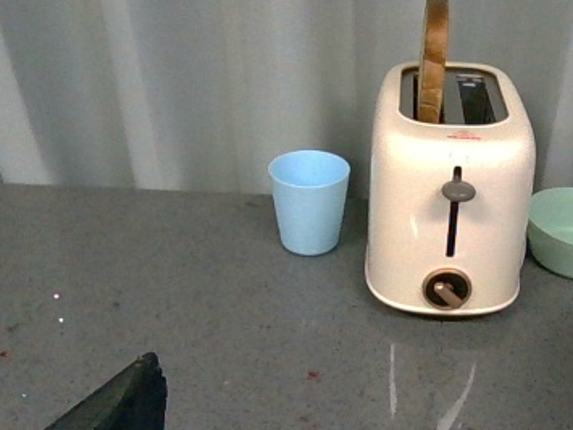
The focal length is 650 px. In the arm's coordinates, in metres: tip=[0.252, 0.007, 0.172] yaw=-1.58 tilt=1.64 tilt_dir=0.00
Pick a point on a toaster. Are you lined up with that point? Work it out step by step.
Toaster: at (452, 180)
Where the gripper would land if lowered straight down: below the picture
Gap right in the picture: about 0.054 m
Gap up in the picture: about 0.369 m
Picture right, in the arm's axes = (cos(yaw), sin(yaw)) = (cos(-1.58), sin(-1.58)) = (-0.009, -1.000)
Picture up, in the arm's axes = (-sin(yaw), cos(yaw)) = (1.000, -0.009)
Move = gap right * picture right + gap up * picture up = 0.054 * (-0.009, -1.000) + 0.369 * (1.000, -0.009) = (0.369, -0.057) m
Target = tip + move = (0.252, 0.007) + (0.369, -0.057) = (0.621, -0.050) m
Distance to move = sqrt(0.369^2 + (-0.057)^2) = 0.373 m
Lined up (within 0.02 m)? 0.373 >= 0.02, so no
